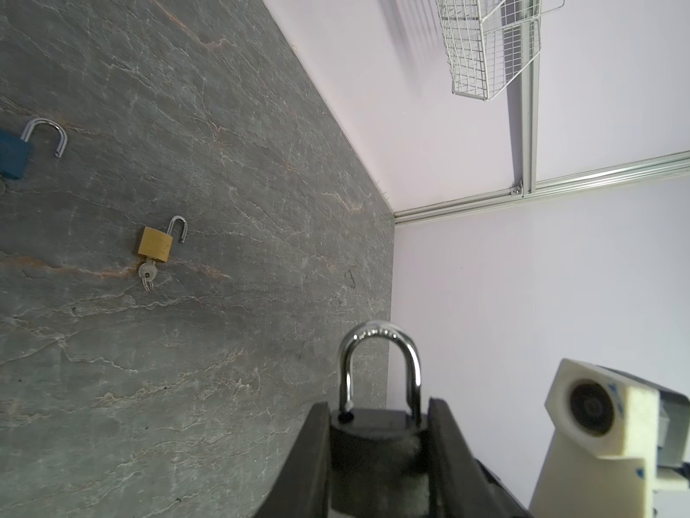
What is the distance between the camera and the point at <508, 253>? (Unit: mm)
746
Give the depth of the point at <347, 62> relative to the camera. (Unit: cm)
56.4
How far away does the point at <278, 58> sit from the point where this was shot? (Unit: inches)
19.1
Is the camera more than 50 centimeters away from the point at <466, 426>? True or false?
true
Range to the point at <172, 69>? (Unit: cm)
32.5
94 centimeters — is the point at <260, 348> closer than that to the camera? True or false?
true
